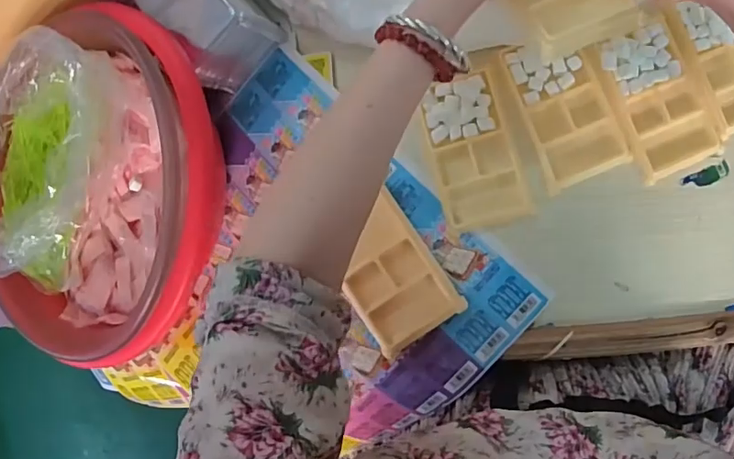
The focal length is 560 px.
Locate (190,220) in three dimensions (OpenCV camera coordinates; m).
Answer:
(-0.140, -0.004, 0.428)

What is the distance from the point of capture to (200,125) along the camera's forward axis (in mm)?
435

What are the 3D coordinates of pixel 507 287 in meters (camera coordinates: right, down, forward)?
(0.120, 0.052, 0.476)

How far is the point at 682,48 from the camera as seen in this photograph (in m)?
0.413

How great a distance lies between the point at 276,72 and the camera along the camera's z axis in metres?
0.523

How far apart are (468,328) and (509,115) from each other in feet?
0.614

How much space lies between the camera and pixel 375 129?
321 mm

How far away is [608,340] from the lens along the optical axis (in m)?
0.440

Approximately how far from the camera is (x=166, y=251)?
395 millimetres

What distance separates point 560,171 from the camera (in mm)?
456

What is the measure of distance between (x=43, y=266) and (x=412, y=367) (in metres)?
0.354

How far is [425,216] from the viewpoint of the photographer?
1.620 ft

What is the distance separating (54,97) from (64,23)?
70 mm

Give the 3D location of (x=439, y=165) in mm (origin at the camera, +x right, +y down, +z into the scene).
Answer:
(63, -56, 484)

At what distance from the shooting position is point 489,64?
46.5 cm

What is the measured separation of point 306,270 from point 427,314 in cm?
17.4
